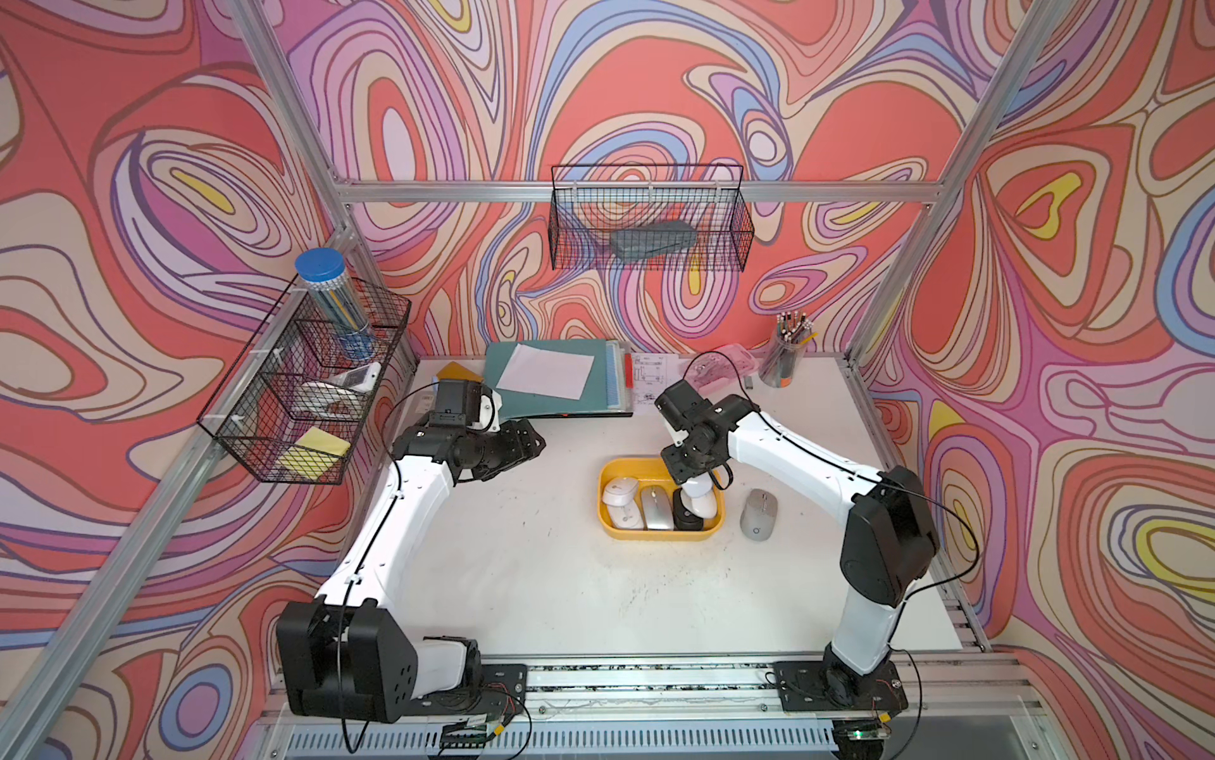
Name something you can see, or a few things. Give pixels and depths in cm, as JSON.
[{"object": "green folder stack", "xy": [607, 389], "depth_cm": 112.4}, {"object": "aluminium base rail", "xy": [576, 709], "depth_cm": 73.5}, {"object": "mesh pen cup", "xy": [778, 368], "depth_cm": 114.0}, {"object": "white tape dispenser", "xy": [340, 394], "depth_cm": 71.8}, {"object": "dark eraser in basket", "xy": [630, 244], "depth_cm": 90.4}, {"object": "yellow sticky notes", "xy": [316, 451], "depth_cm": 64.0}]
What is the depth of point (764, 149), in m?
0.884
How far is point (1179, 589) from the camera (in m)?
0.545
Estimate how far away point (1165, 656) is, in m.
0.563
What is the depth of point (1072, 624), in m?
0.675
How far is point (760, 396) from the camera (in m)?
1.167
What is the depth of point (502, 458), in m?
0.714
